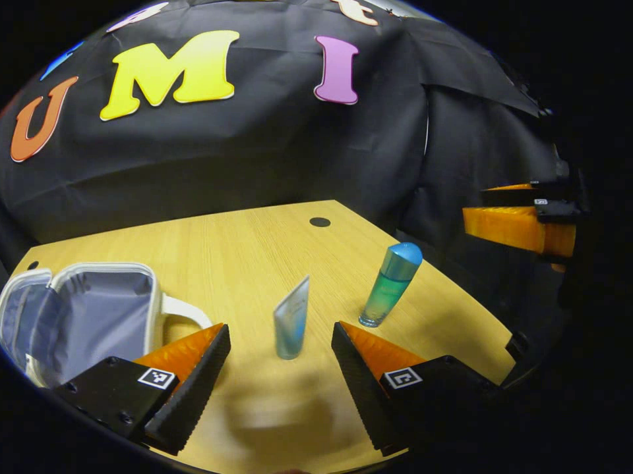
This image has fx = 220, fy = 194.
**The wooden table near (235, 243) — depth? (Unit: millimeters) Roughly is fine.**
380 mm.

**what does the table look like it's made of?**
light wood, or a wood-look laminate

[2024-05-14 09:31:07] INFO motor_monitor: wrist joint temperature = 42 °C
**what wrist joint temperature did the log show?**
the log showed a wrist joint temperature of 42 °C.

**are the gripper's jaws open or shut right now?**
they're open

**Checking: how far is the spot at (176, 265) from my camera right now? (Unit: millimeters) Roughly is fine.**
300 mm.

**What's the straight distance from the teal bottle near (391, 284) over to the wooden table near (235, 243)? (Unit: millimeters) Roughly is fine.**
297 mm.

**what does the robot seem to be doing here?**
picking up toiletries, maybe to pack in a pouch

